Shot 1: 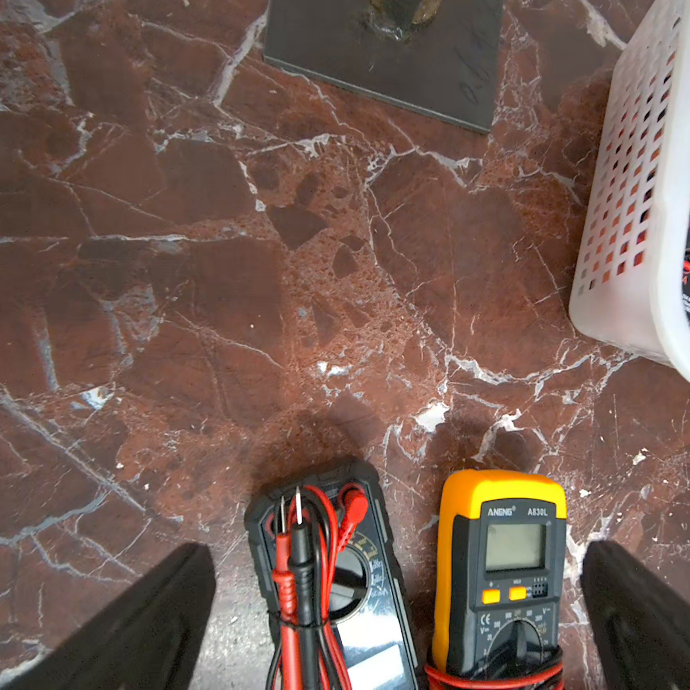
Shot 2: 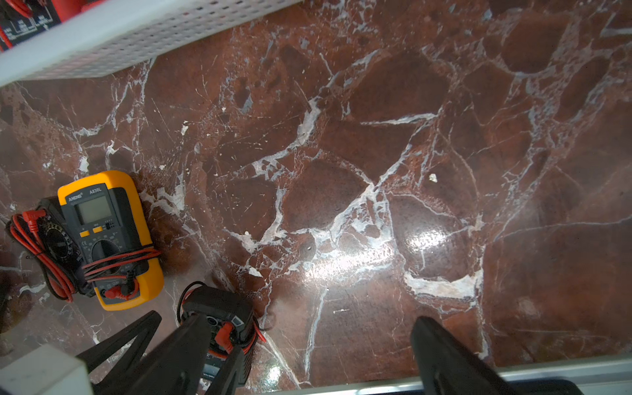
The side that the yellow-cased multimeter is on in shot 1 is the right.
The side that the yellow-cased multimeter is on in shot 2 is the left.
